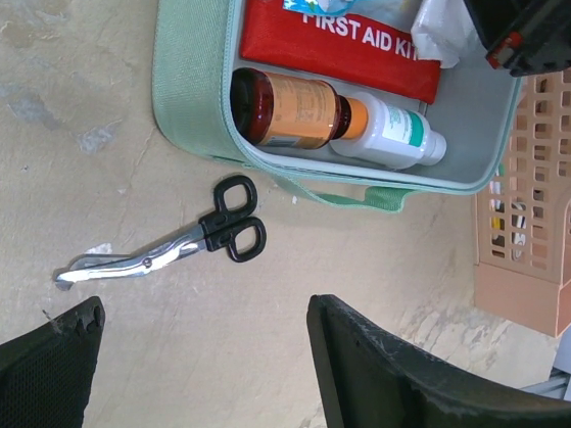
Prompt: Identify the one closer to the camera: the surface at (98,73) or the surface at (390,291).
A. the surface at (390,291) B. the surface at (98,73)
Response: B.

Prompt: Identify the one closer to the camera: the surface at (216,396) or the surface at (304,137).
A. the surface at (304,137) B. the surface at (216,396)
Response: A.

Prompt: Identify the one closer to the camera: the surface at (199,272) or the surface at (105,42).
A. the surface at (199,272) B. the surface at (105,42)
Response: B.

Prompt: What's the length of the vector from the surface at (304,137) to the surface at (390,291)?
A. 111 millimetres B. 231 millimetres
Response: B.

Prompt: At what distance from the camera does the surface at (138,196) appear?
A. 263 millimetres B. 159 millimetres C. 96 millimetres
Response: A.

